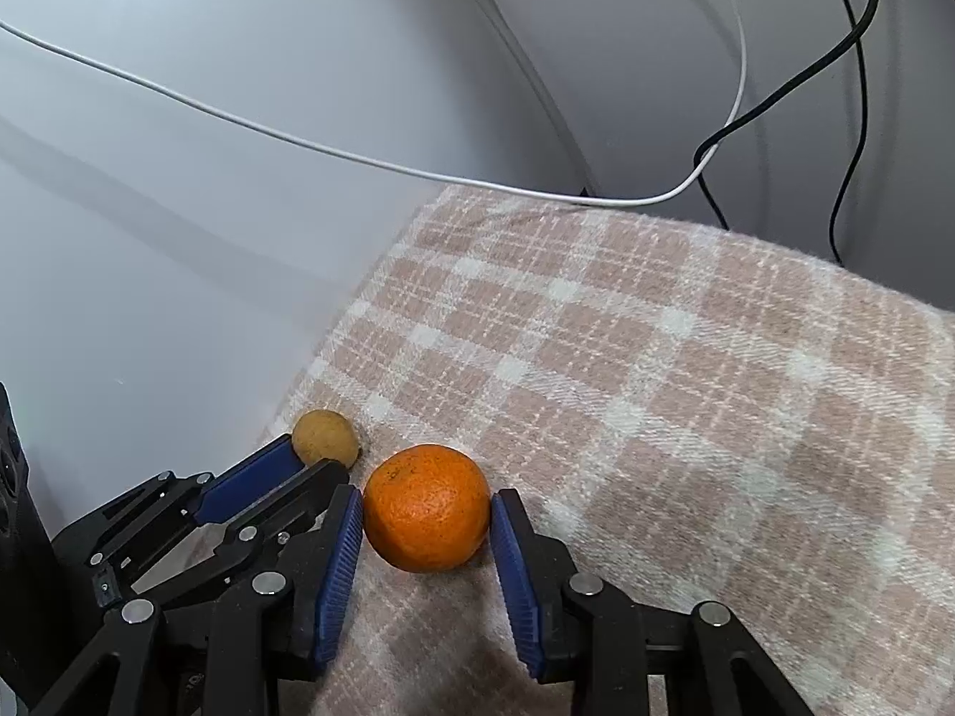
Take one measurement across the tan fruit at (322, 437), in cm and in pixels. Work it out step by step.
Physical size ≈ 2.9 cm
Edges: (291, 434), (360, 442)
Apparent size = sqrt((360 - 291)^2 + (442 - 434)^2) = 69 px
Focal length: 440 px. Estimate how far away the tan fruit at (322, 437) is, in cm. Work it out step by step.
Distance = focal length * physical size / apparent size = 440 * 2.9 / 69 = 18.5 cm
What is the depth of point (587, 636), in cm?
6.3
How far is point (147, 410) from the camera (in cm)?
19.1
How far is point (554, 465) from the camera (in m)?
0.132
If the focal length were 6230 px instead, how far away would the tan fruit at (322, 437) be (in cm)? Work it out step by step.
Distance = focal length * physical size / apparent size = 6230 * 2.9 / 69 = 261.8 cm
